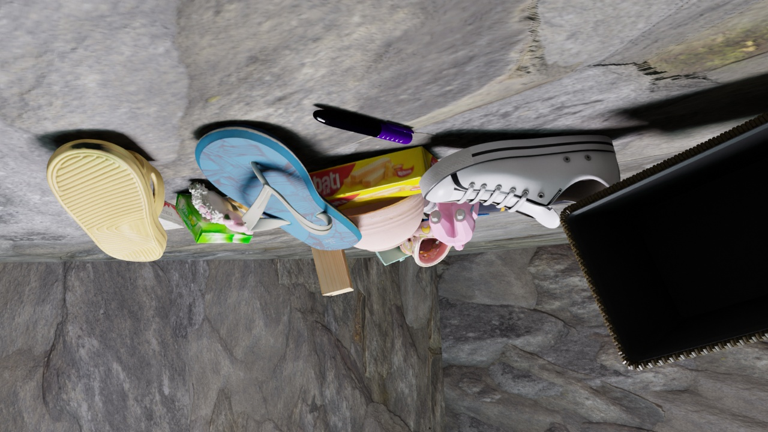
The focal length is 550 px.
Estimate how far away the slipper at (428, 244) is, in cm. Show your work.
Edge pixels: (413, 234), (442, 260)
Physical size parallel to the image plane ≈ 7.5 cm
Apparent size = √((442 − 413)² + (260 − 234)²) = 39 px
Distance from the camera = focal length × physical size / apparent size = 550 × 7.5 / 39 = 105.8 cm
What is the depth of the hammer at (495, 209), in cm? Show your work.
Edge pixels: (423, 211), (565, 207)
Physical size parallel to the image plane ≈ 27.8 cm
Apparent size = √((565 − 423)² + (211 − 207)²) = 142 px
Distance from the camera = focal length × physical size / apparent size = 550 × 27.8 / 142 = 107.7 cm
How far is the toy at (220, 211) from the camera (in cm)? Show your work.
Edge pixels: (188, 189), (253, 233)
Physical size parallel to the image plane ≈ 11.8 cm
Apparent size = √((253 − 188)² + (233 − 189)²) = 78 px
Distance from the camera = focal length × physical size / apparent size = 550 × 11.8 / 78 = 83.2 cm
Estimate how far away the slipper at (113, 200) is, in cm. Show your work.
Edge pixels: (65, 143), (163, 253)
Physical size parallel to the image plane ≈ 17.6 cm
Apparent size = √((163 − 65)² + (253 − 143)²) = 147 px
Distance from the camera = focal length × physical size / apparent size = 550 × 17.6 / 147 = 65.9 cm
